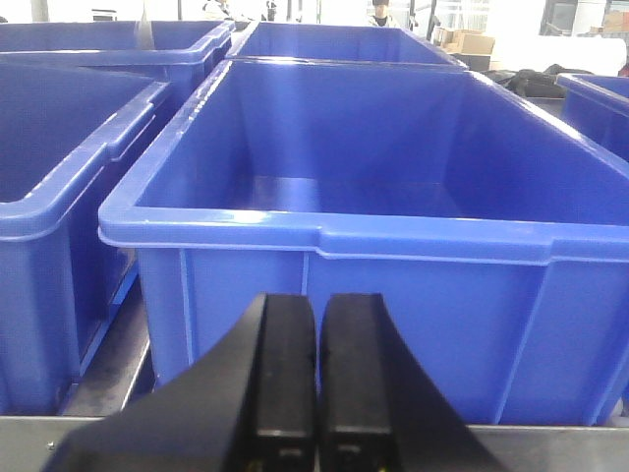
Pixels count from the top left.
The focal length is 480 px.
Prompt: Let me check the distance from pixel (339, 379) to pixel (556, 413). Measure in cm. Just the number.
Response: 30.8

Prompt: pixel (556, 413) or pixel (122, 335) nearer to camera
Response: pixel (556, 413)

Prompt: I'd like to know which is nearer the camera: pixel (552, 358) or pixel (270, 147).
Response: pixel (552, 358)

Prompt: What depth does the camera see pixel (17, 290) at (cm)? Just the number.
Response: 27.5

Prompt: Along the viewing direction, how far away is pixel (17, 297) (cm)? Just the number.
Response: 27.8

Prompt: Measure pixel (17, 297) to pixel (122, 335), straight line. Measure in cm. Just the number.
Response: 11.8

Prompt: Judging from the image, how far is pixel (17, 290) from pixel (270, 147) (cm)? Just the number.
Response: 45.4

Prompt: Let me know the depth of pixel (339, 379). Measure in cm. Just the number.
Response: 8.4

